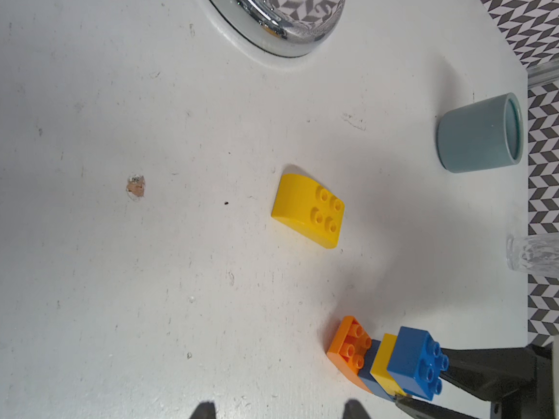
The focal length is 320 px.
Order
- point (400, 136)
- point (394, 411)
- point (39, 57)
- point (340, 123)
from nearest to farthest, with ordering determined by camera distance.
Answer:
point (39, 57), point (340, 123), point (394, 411), point (400, 136)

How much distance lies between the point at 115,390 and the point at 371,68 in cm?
33.8

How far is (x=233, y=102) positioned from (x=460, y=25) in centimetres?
45.2

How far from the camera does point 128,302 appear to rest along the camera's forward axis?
0.542ft

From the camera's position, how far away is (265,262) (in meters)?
0.23

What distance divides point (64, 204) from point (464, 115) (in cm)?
43.0

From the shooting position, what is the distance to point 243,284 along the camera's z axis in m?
0.22

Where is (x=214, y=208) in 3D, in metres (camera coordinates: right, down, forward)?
(-0.042, 0.000, 0.206)

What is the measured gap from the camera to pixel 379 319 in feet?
1.06

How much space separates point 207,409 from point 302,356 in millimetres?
175

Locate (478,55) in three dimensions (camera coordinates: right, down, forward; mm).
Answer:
(316, -231, 555)

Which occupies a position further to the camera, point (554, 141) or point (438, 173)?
point (554, 141)

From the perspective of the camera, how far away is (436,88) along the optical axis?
44.4 cm

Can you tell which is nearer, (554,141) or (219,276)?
(219,276)

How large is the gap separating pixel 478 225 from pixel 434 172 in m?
0.16

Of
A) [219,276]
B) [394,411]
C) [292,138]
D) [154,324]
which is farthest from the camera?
[394,411]

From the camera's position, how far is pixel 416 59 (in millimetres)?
412

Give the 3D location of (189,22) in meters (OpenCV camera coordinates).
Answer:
(-0.056, -0.108, 0.203)

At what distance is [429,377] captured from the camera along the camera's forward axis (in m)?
0.22

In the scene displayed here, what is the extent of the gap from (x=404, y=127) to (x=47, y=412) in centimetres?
38.6

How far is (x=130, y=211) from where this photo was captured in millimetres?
170

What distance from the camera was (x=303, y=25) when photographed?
0.806ft

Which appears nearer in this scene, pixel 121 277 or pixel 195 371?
pixel 121 277
